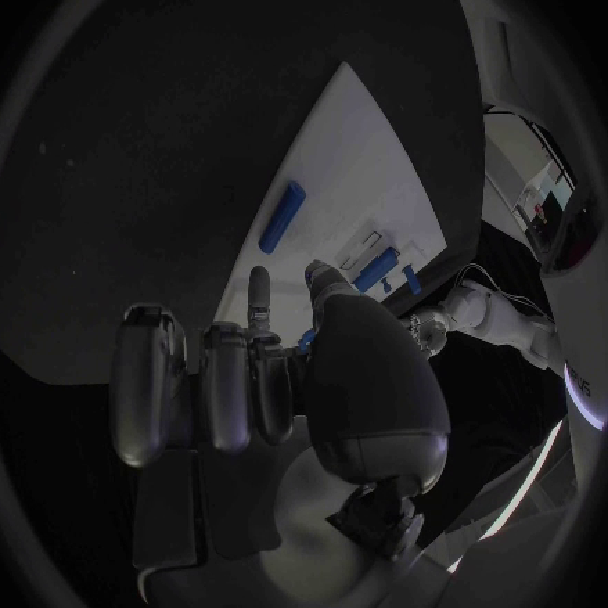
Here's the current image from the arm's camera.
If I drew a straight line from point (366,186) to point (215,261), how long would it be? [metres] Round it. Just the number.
0.15
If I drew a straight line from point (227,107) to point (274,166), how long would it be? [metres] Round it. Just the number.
0.05
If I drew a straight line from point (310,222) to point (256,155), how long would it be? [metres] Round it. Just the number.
0.07
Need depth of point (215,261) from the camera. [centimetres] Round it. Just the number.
16
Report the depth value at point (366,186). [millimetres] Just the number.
157
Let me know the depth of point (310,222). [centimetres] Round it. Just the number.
17
